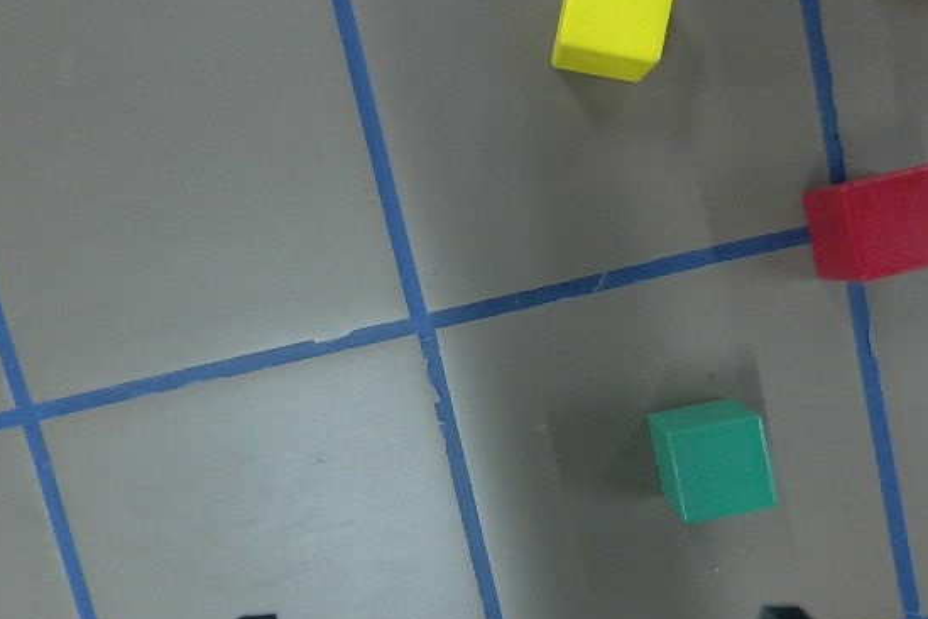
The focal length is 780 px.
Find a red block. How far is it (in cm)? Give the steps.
Location: (881, 225)
Edge pixels: (870, 178), (891, 274)
Span in pixels = √((891 - 870)² + (274 - 178)²) = 98 px
Real span ≈ 5.0 cm
Depth = focal length × real span / span in pixels = 780 × 5.0 / 98 = 39.8 cm
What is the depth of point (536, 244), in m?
0.448
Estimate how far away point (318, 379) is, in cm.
46.0
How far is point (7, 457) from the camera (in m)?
0.471
